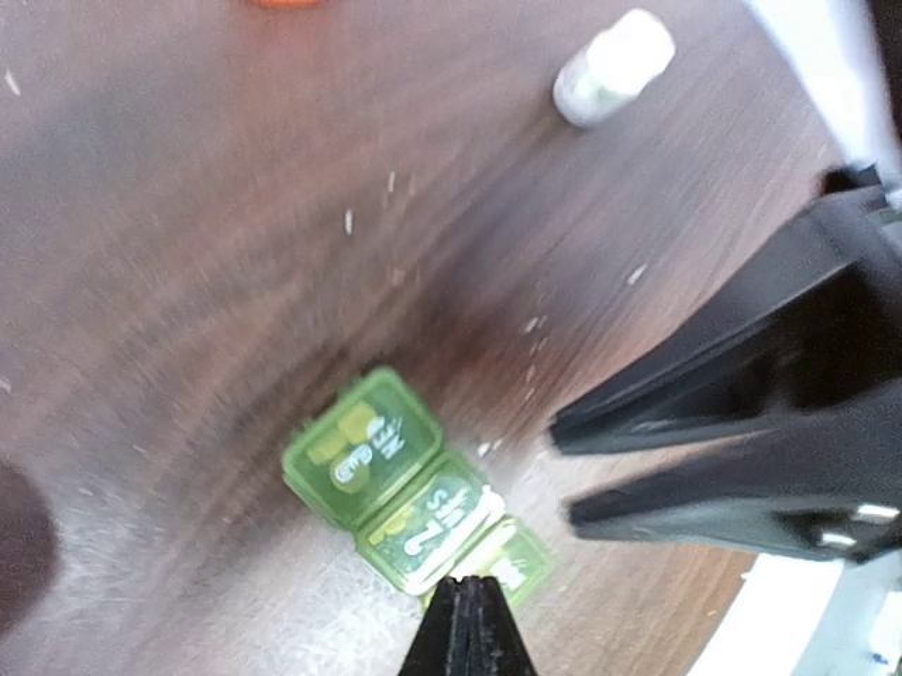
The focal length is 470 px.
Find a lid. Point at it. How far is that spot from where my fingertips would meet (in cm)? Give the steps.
Where the fingertips would meet: pixel (468, 598), depth ≈ 9.3 cm
Lid: pixel (377, 437), depth ≈ 12.5 cm
Ahead = object depth - fingertip depth = 12.5 - 9.3 = 3.2 cm
Right of the fingertips ≈ -2.4 cm
Down from the fingertips ≈ -3.0 cm
Distance = √(ahead² + right² + down²) = √(3.2² + (-2.4)² + (-3.0)²) = 5.0 cm
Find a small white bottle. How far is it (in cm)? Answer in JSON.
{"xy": [627, 55], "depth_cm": 15.4}
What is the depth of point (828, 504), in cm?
6.4
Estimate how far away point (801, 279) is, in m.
0.083
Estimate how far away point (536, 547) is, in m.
0.142
